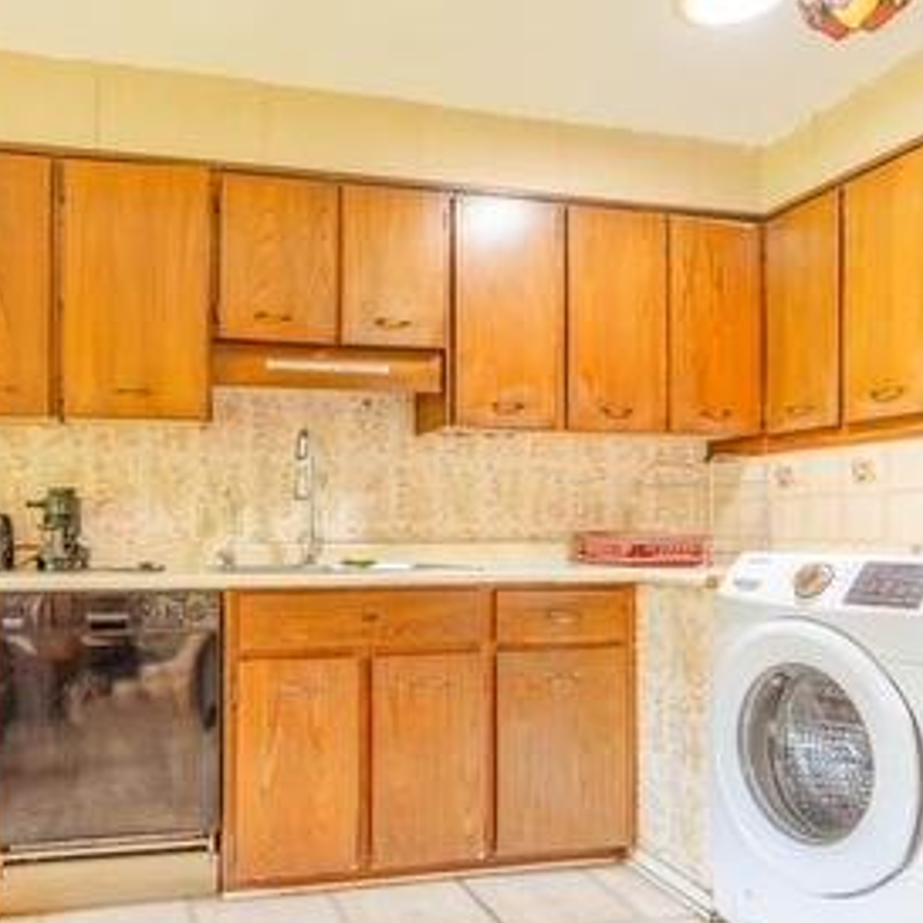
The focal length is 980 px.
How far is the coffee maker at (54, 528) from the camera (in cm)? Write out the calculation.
Opposite edges: (53, 486), (65, 571)
Actual size ~ 24.3 cm
Apparent size = sqrt((65 - 53)**2 + (571 - 486)**2) = 86 px
Depth = focal length * actual size / apparent size = 980 * 24.3 / 86 = 276.9 cm
